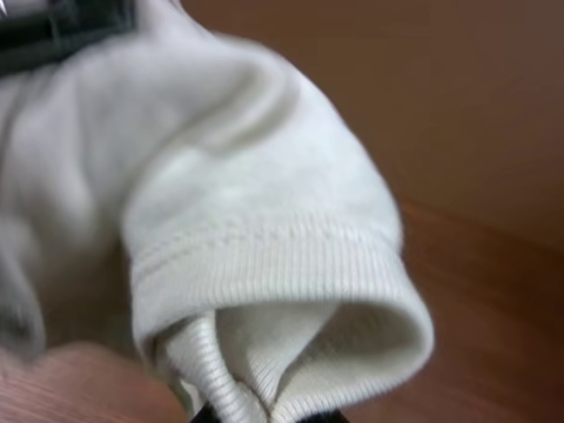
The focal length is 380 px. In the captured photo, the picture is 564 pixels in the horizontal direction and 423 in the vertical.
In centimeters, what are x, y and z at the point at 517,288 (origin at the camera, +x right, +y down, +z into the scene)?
(31.6, 10.3, 51.3)

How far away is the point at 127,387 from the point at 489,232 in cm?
51.1

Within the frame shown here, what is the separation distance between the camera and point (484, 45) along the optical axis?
363 mm

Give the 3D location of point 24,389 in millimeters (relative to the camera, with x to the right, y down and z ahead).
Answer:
(-228, 158, 331)

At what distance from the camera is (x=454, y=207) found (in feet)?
1.797

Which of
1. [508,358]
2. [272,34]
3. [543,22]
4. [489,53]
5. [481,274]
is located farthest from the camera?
[481,274]

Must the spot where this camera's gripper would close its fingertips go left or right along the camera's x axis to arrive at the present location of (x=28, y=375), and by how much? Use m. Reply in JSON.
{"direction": "left", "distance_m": 0.227}

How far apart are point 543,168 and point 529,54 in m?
0.160

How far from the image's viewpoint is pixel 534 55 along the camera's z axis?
36.0 centimetres

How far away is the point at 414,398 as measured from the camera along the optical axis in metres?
0.399

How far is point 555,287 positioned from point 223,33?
0.546 meters

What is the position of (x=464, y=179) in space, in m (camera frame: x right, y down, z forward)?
(0.240, -0.042, 0.504)

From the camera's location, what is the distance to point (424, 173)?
0.512 metres

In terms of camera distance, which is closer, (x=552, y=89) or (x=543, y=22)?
(x=543, y=22)

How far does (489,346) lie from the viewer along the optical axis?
0.454 m

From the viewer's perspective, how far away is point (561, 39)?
343 millimetres

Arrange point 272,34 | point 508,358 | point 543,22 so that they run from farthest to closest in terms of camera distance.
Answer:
point 508,358
point 272,34
point 543,22

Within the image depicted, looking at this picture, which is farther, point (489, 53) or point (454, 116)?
point (454, 116)

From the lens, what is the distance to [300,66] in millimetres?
434

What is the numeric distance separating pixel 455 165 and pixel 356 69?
18.3 cm

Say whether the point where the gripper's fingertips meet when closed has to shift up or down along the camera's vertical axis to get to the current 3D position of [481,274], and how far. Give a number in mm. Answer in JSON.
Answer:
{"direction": "down", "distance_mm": 50}

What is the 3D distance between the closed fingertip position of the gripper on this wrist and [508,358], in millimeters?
466

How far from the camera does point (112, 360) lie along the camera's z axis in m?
0.359

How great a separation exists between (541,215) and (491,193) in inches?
3.12

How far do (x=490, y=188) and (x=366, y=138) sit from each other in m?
0.180

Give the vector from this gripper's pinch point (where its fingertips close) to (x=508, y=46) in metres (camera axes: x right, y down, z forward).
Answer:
(0.215, -0.190, 0.264)

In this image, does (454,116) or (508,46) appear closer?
(508,46)
